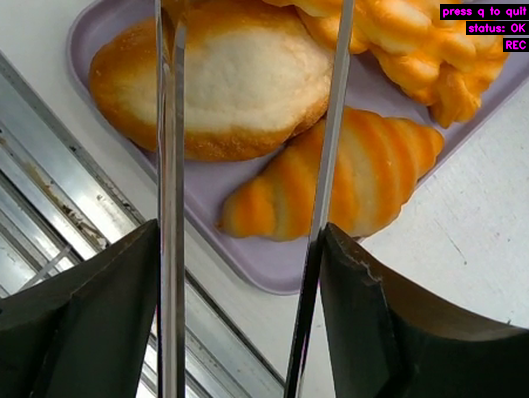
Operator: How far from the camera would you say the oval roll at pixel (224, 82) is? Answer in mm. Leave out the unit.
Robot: 233
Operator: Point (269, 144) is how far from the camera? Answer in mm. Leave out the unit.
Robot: 257
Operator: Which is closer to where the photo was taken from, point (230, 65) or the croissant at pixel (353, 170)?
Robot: point (230, 65)
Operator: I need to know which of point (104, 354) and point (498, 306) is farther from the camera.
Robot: point (498, 306)
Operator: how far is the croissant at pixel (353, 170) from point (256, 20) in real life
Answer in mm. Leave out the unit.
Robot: 99
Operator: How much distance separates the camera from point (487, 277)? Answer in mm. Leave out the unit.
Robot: 350
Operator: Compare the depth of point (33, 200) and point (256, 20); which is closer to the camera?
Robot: point (256, 20)
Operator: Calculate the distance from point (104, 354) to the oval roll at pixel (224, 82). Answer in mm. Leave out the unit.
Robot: 166
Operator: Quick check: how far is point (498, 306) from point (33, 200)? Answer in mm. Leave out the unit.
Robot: 339
